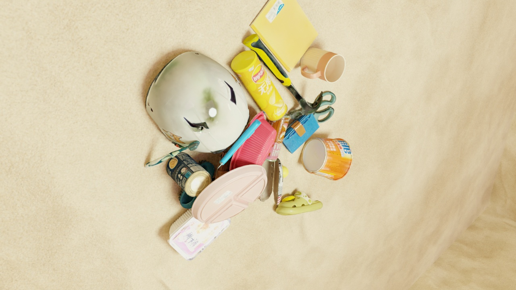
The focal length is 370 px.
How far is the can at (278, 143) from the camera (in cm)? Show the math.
Edge pixels: (285, 115), (271, 161)
True size across the line of sight ≈ 14.7 cm
Size in pixels = sqrt((285 - 271)^2 + (161 - 115)^2) = 48 px
Depth = focal length * true size / size in pixels = 370 * 14.7 / 48 = 113.3 cm
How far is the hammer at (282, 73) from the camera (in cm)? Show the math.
Edge pixels: (254, 33), (306, 114)
True size across the line of sight ≈ 26.8 cm
Size in pixels = sqrt((306 - 254)^2 + (114 - 33)^2) = 96 px
Depth = focal length * true size / size in pixels = 370 * 26.8 / 96 = 103.3 cm
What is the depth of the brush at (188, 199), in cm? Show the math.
Edge pixels: (210, 162), (183, 207)
True size across the line of sight ≈ 14.3 cm
Size in pixels = sqrt((210 - 183)^2 + (207 - 162)^2) = 52 px
Depth = focal length * true size / size in pixels = 370 * 14.3 / 52 = 101.8 cm
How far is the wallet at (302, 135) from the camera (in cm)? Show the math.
Edge pixels: (284, 145), (314, 116)
True size across the line of sight ≈ 13.5 cm
Size in pixels = sqrt((314 - 284)^2 + (145 - 116)^2) = 42 px
Depth = focal length * true size / size in pixels = 370 * 13.5 / 42 = 118.9 cm
